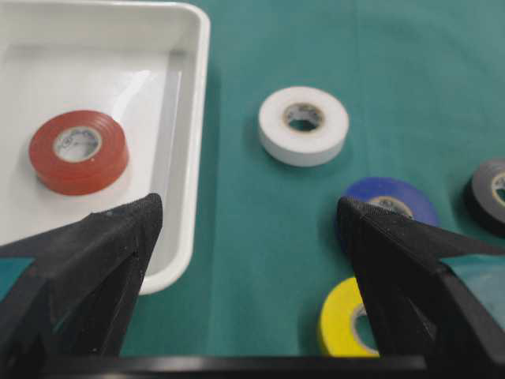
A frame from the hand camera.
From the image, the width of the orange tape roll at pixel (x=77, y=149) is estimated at 7 centimeters.
